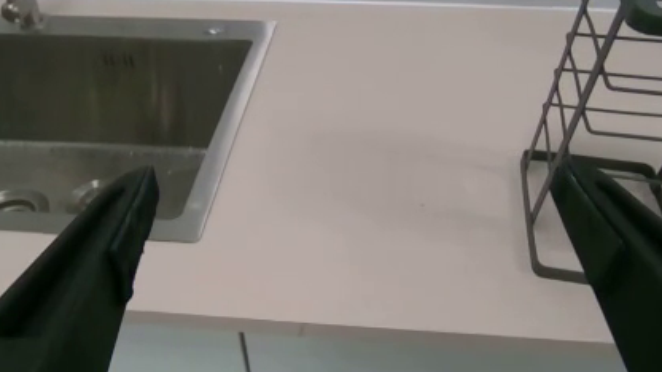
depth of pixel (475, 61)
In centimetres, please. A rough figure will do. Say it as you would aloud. sixty-four centimetres
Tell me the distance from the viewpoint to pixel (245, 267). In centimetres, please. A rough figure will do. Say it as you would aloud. thirty-seven centimetres
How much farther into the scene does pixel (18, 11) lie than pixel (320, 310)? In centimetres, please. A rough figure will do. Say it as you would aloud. thirty-three centimetres
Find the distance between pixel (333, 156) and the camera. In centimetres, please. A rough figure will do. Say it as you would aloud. forty-eight centimetres
